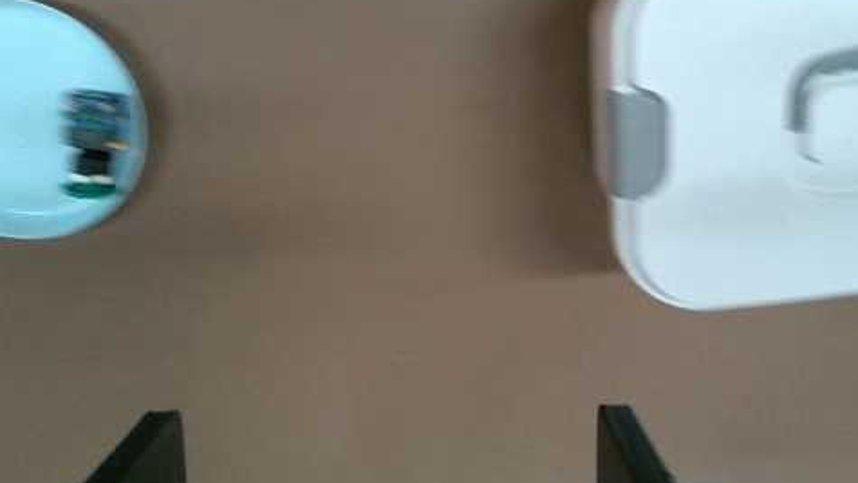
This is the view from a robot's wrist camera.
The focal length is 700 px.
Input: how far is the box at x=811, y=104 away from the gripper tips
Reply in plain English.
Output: Distance is 35.9 cm.
